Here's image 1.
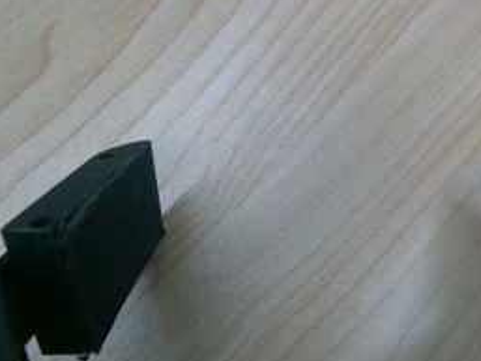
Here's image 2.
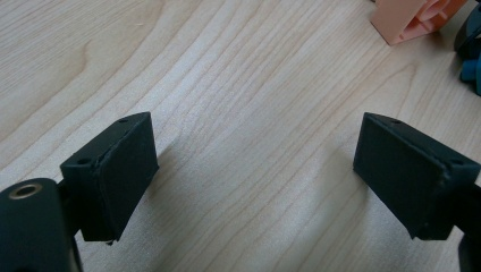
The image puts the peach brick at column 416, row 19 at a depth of 4.8 in.
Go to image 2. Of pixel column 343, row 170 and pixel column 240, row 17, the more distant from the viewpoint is pixel column 240, row 17.
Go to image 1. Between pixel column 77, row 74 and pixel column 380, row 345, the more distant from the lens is pixel column 77, row 74.
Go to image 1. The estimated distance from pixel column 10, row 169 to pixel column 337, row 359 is 3.8 in.
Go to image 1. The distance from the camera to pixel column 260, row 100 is 4.5 in.
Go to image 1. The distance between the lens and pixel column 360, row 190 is 4.0 in.
